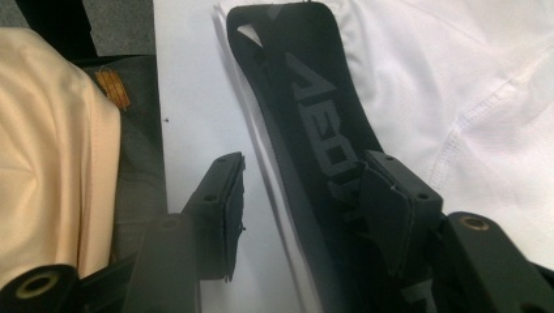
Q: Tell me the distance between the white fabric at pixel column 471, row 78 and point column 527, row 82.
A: 3.4 cm.
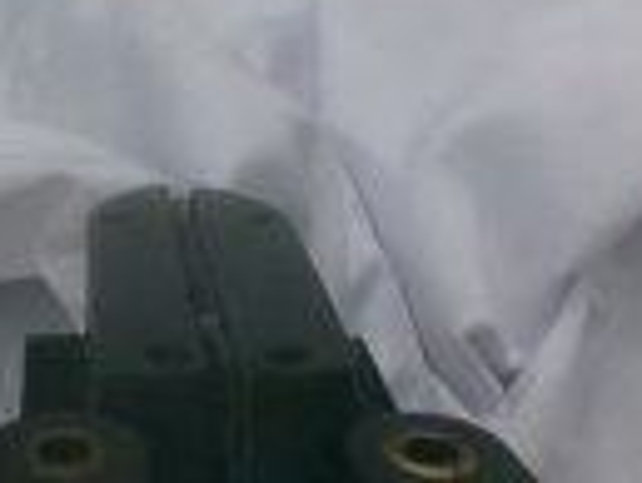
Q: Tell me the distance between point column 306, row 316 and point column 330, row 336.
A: 0.4 cm.
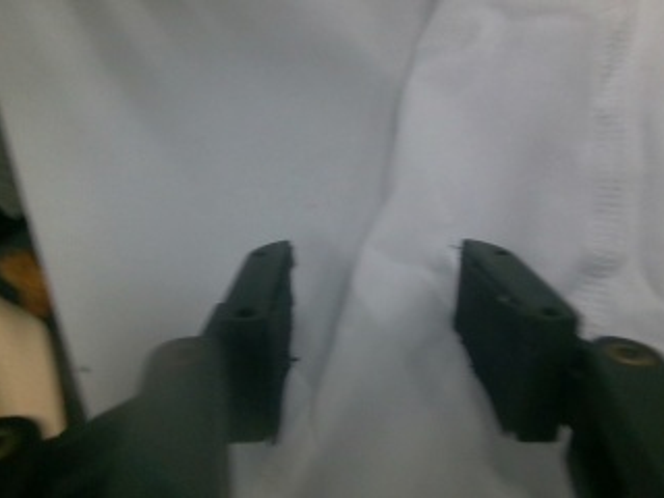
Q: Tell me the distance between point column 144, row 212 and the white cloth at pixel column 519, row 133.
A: 11.1 cm.
